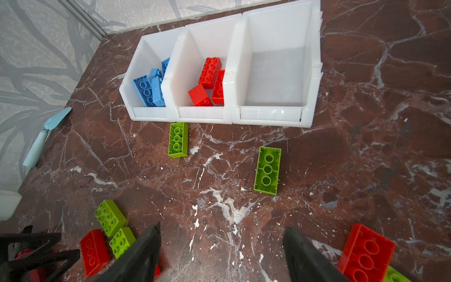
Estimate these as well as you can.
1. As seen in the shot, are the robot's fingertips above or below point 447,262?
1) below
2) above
2
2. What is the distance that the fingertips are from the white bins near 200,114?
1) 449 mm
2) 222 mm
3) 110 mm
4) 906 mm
2
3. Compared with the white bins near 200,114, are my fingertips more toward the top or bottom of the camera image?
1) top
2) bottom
2
